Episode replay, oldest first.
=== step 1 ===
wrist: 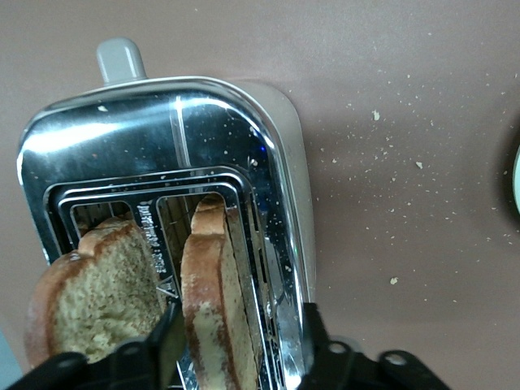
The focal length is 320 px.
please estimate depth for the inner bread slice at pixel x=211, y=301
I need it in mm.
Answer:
128 millimetres or so.
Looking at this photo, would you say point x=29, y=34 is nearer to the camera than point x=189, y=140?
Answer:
No.
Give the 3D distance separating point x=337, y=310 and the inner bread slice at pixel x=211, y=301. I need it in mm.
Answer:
Looks like 287 millimetres.
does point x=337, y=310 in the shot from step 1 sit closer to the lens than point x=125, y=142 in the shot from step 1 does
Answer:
No.
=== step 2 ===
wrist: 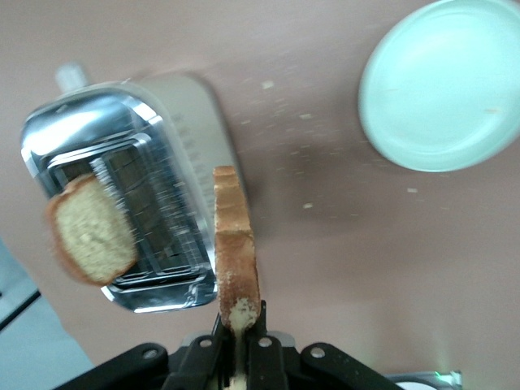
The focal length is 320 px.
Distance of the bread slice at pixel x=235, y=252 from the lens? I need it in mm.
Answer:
Around 124 millimetres.
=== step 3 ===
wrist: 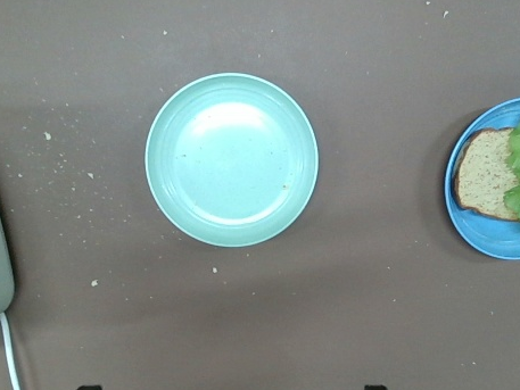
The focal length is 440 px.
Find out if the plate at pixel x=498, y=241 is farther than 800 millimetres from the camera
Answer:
No.
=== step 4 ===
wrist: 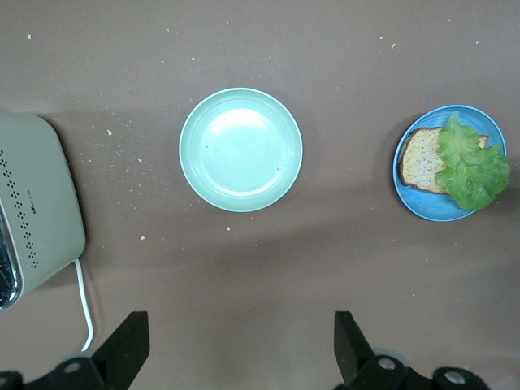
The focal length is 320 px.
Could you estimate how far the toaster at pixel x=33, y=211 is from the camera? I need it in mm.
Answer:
Estimated at 403 millimetres.
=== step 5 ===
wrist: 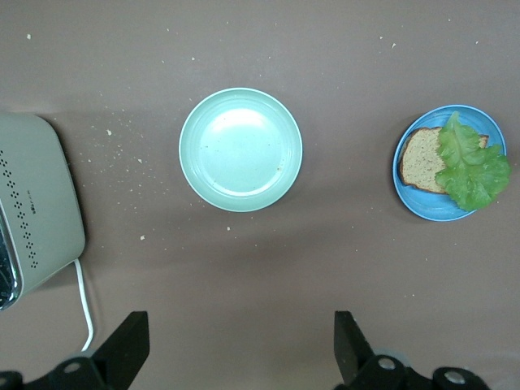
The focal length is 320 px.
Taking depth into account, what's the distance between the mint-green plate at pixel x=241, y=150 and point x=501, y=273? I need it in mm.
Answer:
I'd say 551 millimetres.
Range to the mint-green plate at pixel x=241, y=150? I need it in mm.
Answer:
About 524 millimetres.
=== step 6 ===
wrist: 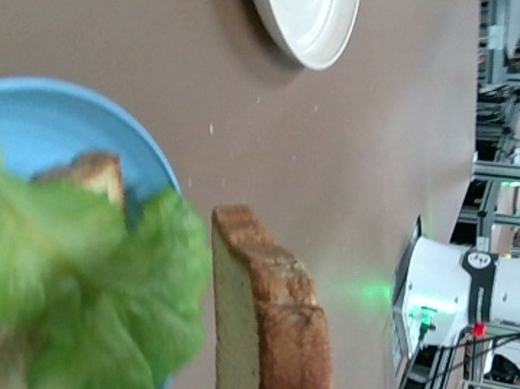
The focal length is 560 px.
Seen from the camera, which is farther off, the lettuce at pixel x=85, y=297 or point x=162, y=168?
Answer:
Point x=162, y=168 is the more distant one.
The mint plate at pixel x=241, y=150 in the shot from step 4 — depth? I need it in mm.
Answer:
Its depth is about 524 millimetres.
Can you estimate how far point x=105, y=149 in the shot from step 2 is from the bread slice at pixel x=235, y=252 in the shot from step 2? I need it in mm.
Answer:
Roughly 212 millimetres in a straight line.
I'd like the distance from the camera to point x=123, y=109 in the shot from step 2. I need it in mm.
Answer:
The depth is 260 millimetres.
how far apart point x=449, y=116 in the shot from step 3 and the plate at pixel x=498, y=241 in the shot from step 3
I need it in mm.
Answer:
Roughly 171 millimetres.
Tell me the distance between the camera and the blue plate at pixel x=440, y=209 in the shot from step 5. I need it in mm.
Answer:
Approximately 558 millimetres.
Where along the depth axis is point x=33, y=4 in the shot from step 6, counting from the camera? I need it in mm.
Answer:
Approximately 273 millimetres.
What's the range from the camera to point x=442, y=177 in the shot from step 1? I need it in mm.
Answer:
Somewhere near 310 millimetres.
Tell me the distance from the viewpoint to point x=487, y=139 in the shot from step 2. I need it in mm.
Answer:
It's 396 millimetres away.
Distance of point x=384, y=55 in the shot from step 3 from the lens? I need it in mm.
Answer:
Around 528 millimetres.
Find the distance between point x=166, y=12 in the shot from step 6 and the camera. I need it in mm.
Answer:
That's 349 millimetres.
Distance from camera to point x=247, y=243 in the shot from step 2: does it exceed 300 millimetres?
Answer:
No.
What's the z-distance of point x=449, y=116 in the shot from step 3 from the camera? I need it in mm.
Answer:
It's about 542 millimetres away.
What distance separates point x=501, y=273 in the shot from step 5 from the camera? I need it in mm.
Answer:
Depth: 602 millimetres.
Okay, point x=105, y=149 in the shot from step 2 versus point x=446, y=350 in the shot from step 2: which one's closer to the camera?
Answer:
I'd say point x=105, y=149 in the shot from step 2.
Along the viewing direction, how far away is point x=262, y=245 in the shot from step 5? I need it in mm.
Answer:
The camera is 564 millimetres from point x=262, y=245 in the shot from step 5.
